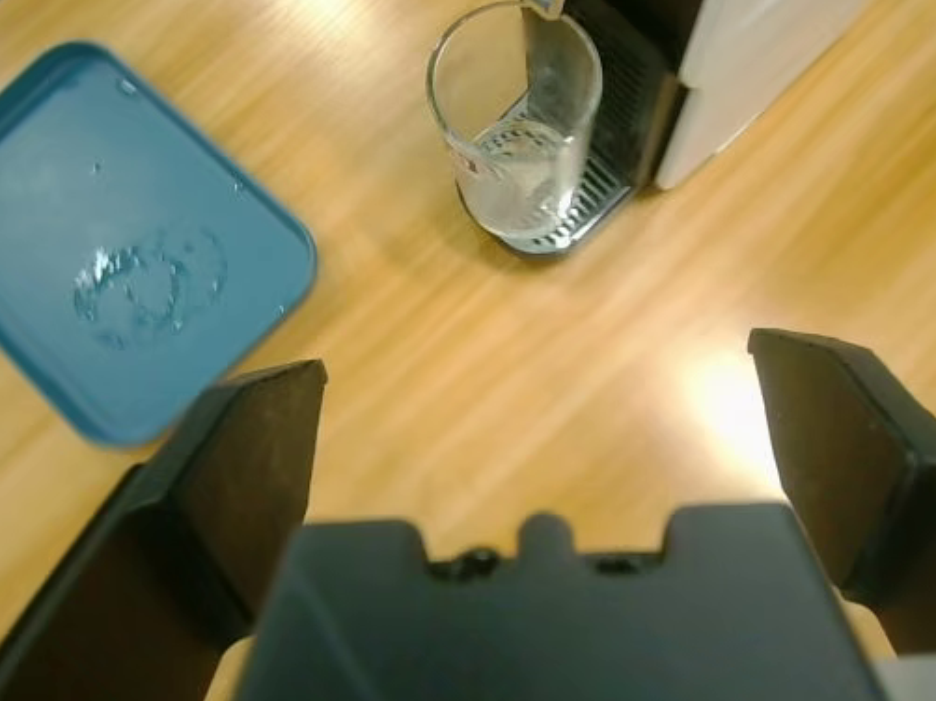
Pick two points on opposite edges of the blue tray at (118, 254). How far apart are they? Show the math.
Actual size ≈ 16.8 cm
Edge pixels: (0, 345), (206, 140)
Size in pixels = √((206 - 0)² + (345 - 140)²) = 291 px
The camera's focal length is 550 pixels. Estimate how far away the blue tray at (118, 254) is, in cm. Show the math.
Distance from the camera = focal length × actual size / size in pixels = 550 × 16.8 / 291 = 31.8 cm
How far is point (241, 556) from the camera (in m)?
0.084
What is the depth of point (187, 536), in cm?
7.4
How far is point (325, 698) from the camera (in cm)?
4.4
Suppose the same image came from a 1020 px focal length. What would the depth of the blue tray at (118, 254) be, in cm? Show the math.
Distance from the camera = focal length × actual size / size in pixels = 1020 × 16.8 / 291 = 58.9 cm
